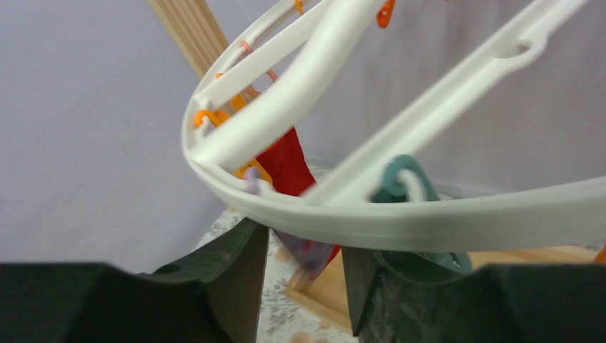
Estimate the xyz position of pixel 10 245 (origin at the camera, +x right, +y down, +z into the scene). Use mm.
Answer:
(-522, 124, 540)

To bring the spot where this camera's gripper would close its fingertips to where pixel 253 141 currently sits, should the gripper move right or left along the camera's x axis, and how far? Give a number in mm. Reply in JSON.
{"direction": "left", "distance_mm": 23}

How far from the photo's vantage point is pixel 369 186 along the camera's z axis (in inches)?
3.77

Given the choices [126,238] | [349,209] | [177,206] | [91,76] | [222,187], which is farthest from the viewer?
[177,206]

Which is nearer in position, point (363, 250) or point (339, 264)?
point (363, 250)

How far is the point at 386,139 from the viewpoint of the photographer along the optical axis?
0.337 ft

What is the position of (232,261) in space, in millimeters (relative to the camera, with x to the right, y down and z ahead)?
(-19, 23, 81)

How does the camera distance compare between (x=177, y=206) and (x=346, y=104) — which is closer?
(x=346, y=104)

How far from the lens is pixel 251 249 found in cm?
9.7

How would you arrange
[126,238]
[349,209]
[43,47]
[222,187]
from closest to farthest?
[349,209] < [222,187] < [43,47] < [126,238]

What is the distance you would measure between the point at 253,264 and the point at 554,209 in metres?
0.082

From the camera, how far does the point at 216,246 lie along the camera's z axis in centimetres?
9.2

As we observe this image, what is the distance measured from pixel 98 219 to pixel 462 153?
729 millimetres

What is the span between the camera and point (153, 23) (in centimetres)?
64.7

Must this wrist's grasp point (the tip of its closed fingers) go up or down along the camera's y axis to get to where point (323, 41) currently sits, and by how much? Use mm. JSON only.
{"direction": "up", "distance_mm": 80}

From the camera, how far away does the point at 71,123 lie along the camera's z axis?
573 mm

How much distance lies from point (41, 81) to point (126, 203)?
276 millimetres

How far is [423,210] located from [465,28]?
41.2 centimetres

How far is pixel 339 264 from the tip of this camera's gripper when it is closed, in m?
0.461

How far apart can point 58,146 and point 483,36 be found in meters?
0.716

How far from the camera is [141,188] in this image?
695 mm

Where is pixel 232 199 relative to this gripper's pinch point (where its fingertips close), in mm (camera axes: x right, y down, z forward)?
(-27, -9, -34)

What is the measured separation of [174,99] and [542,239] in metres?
0.761

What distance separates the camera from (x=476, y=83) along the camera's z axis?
0.112 meters

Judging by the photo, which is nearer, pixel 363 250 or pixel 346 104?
pixel 363 250

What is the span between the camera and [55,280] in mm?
33

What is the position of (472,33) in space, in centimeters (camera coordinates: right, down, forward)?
(21.3, -18.1, 39.3)
